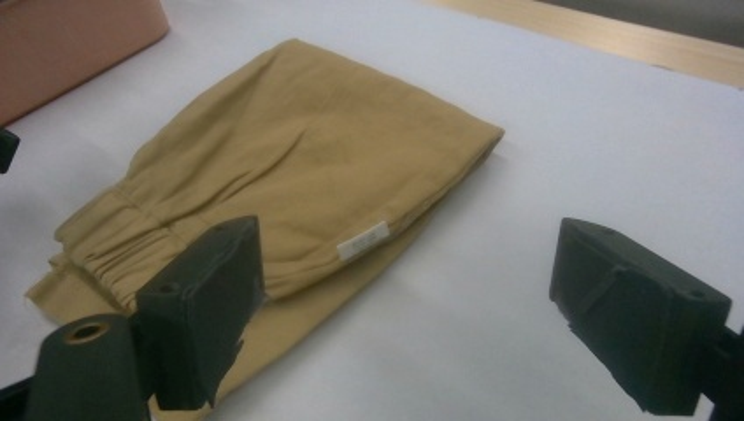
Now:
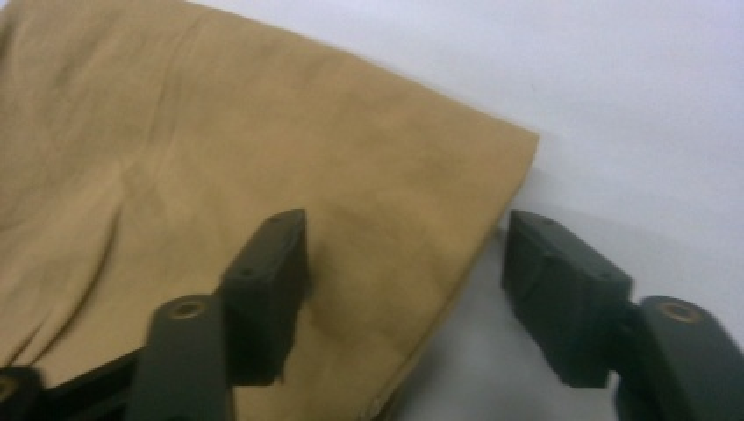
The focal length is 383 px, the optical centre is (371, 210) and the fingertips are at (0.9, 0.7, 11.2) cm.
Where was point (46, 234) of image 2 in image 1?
[261, 139]
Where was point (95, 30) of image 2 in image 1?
[310, 64]
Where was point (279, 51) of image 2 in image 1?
[391, 85]
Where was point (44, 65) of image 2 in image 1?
[283, 74]
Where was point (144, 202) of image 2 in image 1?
[313, 133]
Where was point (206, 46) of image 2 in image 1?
[359, 78]
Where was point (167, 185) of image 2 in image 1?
[326, 128]
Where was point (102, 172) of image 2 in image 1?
[293, 120]
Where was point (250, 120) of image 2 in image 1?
[373, 110]
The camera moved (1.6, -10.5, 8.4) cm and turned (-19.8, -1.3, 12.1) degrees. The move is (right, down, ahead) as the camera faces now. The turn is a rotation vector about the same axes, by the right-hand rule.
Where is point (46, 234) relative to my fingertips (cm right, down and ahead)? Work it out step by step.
Same point in image 1: (261, 139)
Lens distortion: small
Corrected for the turn = (261, 139) rotated by (19.8, 1.3, -12.1) degrees = (228, 17)
Parallax in y = 17 - 234 = -217 px
Pixels from centre = 17 - 210 = -193 px
Depth = (focal length * move down - pixels from centre * move ahead) / parallax = (383 * (-10.5) - (-193) * 8.4) / (-217) = (-4021.5 - (-1621.2)) / (-217) = -2400.3 / (-217) = 11.1 cm
Right of the camera = (x - centre x) * depth / focal length = (46 - 371) * 11.1 / 383 = -9.4 cm
Down from the camera = (y - centre y) * depth / focal length = (234 - 210) * 11.1 / 383 = 0.7 cm
Offset = (right, down, depth) - fingertips = (-9.4, 0.7, 11.1) - (0.9, 0.7, 11.2) = (-10.3, 0.0, -0.1) cm
Between the fingers? no
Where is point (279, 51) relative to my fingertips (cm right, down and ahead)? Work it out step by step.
Same point in image 1: (391, 85)
Lens distortion: small
Corrected for the turn = (391, 85) rotated by (19.8, 1.3, -12.1) degrees = (357, -90)
Parallax in y = -90 - 51 = -141 px
Pixels from centre = -90 - 210 = -300 px
Depth = (focal length * move down - pixels from centre * move ahead) / parallax = (383 * (-10.5) - (-300) * 8.4) / (-141) = (-4021.5 - (-2520)) / (-141) = -1501.5 / (-141) = 10.6 cm
Right of the camera = (x - centre x) * depth / focal length = (279 - 371) * 10.6 / 383 = -2.5 cm
Down from the camera = (y - centre y) * depth / focal length = (51 - 210) * 10.6 / 383 = -4.4 cm
Offset = (right, down, depth) - fingertips = (-2.5, -4.4, 10.6) - (0.9, 0.7, 11.2) = (-3.4, -5.1, -0.6) cm
Between the fingers? no
